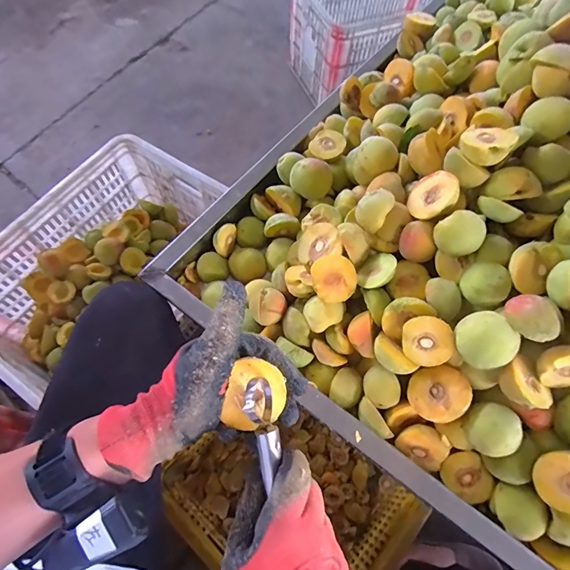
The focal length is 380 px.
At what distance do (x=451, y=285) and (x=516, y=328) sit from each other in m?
0.087

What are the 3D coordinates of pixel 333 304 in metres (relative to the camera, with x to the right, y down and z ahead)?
(0.060, 0.025, 0.478)

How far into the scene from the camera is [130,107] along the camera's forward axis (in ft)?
4.253

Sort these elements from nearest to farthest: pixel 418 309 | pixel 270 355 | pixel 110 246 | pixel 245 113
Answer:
pixel 270 355, pixel 418 309, pixel 110 246, pixel 245 113

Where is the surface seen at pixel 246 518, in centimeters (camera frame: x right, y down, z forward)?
(-2.9, 17.3, 28.4)

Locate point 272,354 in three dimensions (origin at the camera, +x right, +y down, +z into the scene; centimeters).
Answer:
(-1.1, 6.0, 32.7)

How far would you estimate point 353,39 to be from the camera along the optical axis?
42.19 inches

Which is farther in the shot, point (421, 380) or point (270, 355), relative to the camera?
point (421, 380)

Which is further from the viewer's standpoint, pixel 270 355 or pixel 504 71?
pixel 504 71

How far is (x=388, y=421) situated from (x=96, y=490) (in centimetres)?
32.3

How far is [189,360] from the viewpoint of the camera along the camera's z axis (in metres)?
0.283

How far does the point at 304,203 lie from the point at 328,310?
0.691ft

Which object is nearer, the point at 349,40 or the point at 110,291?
the point at 110,291

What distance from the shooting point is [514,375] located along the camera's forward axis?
39.9 centimetres

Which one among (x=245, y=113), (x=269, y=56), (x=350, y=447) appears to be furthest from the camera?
(x=269, y=56)

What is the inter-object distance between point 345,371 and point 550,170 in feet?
1.142

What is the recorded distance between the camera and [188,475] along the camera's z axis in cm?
72.1

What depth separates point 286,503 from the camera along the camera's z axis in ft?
0.869

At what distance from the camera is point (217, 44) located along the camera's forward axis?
56.00 inches

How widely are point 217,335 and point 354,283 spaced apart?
0.766 ft

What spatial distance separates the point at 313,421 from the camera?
2.735 feet

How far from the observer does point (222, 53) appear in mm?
1401

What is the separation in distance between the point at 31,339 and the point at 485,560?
103.5cm
